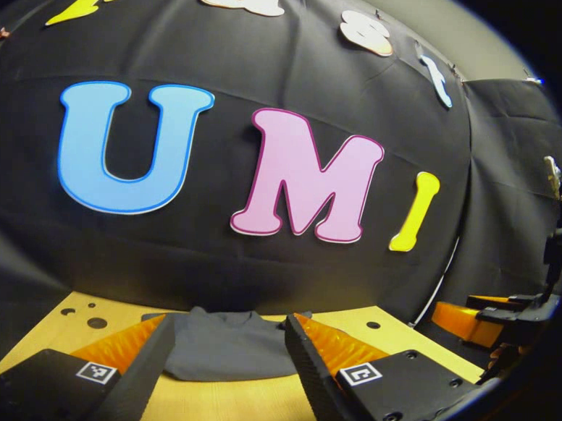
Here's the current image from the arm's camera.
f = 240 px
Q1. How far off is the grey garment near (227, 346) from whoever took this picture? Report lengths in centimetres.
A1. 47

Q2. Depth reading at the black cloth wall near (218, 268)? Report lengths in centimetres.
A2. 52

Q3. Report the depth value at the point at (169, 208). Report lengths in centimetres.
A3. 43

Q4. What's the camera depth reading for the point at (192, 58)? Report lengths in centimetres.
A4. 36

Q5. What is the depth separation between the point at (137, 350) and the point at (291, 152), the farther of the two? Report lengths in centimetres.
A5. 40

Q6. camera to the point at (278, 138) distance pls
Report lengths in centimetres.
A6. 46

